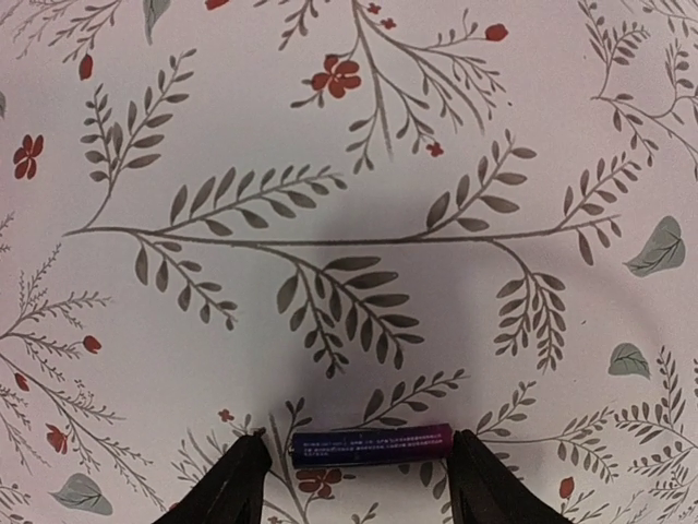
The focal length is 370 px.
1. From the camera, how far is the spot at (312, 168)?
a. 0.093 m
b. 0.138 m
a. 0.093 m
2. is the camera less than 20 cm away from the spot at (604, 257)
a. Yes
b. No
a. Yes
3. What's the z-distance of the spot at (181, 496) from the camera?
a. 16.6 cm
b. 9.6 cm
b. 9.6 cm
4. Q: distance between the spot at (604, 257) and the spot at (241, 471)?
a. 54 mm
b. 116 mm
b. 116 mm
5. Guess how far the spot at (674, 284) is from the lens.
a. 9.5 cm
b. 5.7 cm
a. 9.5 cm
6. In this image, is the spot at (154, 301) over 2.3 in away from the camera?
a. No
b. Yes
b. Yes
